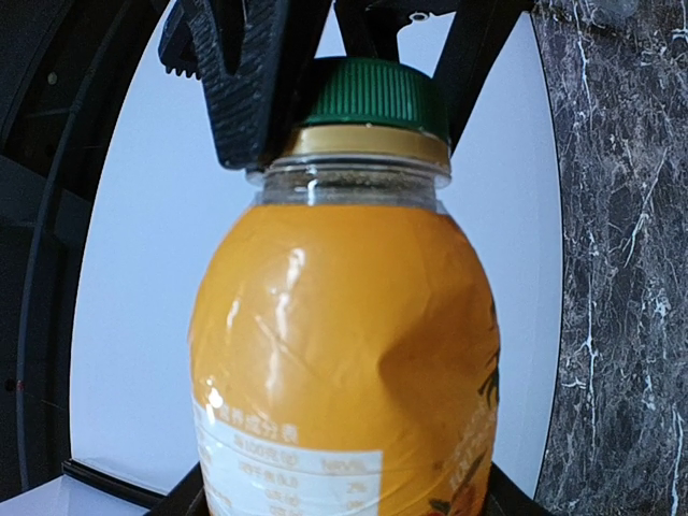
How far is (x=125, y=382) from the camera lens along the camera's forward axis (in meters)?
0.599

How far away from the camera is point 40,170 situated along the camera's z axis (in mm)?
1671

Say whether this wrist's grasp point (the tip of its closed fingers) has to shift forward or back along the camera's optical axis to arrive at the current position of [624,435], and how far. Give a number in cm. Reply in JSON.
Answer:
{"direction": "forward", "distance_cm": 23.9}

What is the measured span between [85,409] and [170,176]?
1.671ft

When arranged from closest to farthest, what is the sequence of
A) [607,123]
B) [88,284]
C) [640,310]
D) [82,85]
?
[640,310] < [607,123] < [88,284] < [82,85]

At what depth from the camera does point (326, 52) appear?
70.9cm

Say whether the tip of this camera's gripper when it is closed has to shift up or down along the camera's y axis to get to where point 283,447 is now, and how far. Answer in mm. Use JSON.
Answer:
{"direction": "up", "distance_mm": 29}

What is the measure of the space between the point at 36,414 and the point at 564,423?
2.602 metres

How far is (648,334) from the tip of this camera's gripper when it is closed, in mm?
450

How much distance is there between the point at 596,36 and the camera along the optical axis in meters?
0.427

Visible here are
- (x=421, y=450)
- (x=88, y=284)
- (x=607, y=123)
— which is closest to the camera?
(x=421, y=450)

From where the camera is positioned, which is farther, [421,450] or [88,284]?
[88,284]

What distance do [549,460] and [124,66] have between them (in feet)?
8.676

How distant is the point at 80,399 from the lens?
597 millimetres

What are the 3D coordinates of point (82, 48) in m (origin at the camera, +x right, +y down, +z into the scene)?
(-1.642, -1.367, 1.729)

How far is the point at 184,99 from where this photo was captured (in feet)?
2.268

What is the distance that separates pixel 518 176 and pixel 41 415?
8.647 ft

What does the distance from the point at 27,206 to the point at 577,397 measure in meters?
2.500

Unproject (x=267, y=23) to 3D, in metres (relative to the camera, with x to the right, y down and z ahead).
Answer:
(-0.010, -0.035, 0.046)

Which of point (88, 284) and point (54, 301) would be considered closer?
point (88, 284)

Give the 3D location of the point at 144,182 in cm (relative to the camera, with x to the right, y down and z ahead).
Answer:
(-38.2, -15.5, 66.3)

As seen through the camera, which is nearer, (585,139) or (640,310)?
(640,310)

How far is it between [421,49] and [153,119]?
59.9 centimetres

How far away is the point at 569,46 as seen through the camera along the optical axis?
521 mm

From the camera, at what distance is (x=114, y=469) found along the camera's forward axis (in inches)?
22.45

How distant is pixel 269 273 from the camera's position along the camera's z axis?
0.051 metres

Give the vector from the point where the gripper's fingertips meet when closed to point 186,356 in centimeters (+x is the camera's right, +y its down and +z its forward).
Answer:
(-26.5, 11.7, 51.0)
